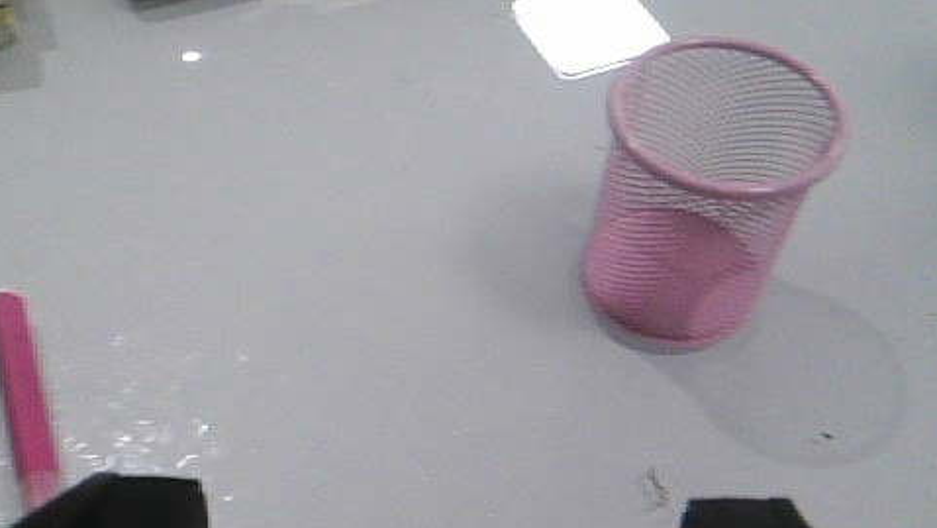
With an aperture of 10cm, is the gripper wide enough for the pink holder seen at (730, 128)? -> yep
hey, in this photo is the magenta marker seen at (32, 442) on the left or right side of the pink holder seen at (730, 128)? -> left
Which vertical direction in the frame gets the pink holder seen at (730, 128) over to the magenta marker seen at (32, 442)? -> down
